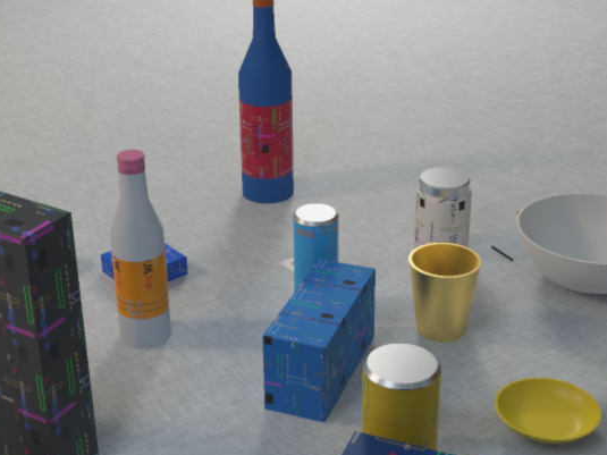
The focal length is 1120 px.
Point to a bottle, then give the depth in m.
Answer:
[138,259], 1.234 m

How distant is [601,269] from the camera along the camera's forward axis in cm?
131.8

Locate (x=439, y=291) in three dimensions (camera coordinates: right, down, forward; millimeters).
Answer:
(151, 71, 1255)

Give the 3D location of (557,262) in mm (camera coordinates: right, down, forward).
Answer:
(300, 41, 1338)

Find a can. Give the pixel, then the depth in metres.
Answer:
(402,395), 1.040 metres

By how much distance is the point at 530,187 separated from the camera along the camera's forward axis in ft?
5.44

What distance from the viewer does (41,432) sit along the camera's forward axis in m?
1.02

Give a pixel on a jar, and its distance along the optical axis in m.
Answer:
(443, 207), 1.422 m

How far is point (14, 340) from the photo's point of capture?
985 millimetres

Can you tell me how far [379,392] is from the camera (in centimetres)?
104.8

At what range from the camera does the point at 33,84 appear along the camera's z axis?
6.805 feet

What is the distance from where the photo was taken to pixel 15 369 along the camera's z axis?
1001 millimetres

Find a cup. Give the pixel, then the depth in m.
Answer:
(443, 293), 1.256 m

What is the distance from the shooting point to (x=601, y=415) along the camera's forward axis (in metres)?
1.18
